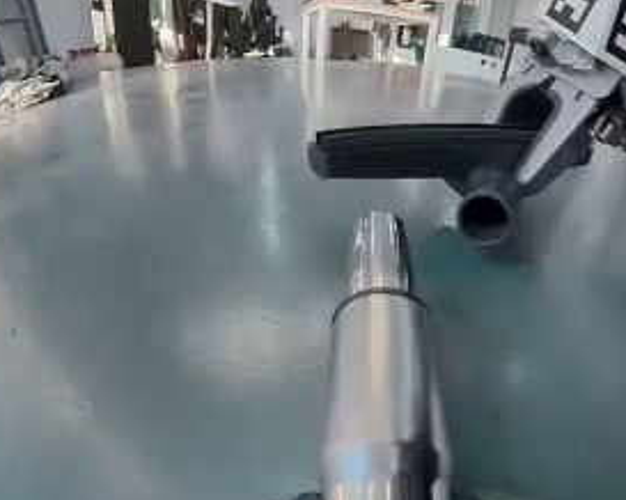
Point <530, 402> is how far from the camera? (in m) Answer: 0.126 m
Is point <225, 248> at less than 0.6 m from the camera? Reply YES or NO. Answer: YES
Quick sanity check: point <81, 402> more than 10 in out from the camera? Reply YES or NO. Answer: NO
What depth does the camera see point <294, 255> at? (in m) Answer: 0.227 m
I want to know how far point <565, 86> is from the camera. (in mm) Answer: 235 mm
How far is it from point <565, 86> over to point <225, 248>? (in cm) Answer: 29.1 cm
